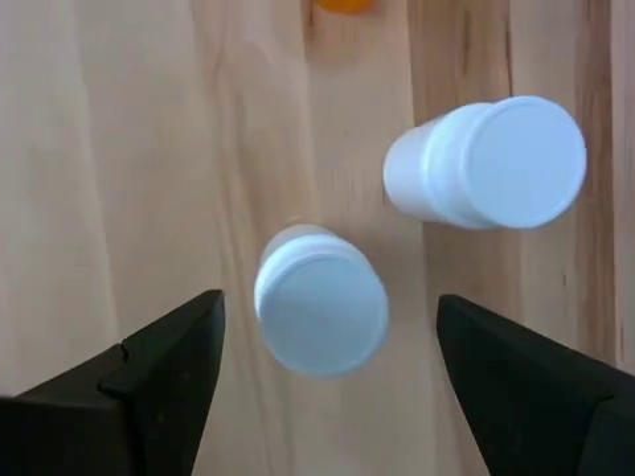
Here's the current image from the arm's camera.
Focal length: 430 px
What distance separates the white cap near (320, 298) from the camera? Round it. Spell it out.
Eleven centimetres.

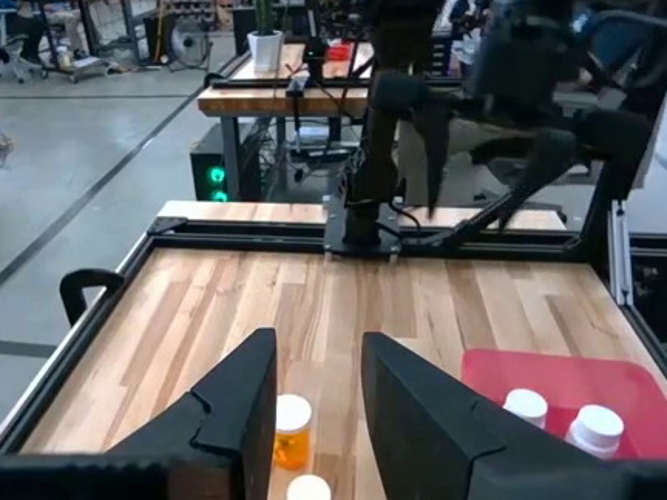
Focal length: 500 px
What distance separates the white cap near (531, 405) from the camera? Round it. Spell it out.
Forty-seven centimetres.

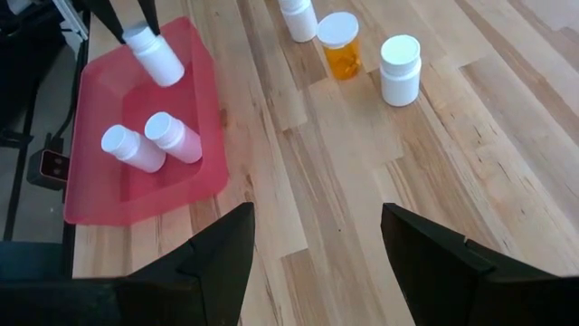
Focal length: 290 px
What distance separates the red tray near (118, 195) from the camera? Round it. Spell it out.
Forty-one centimetres.

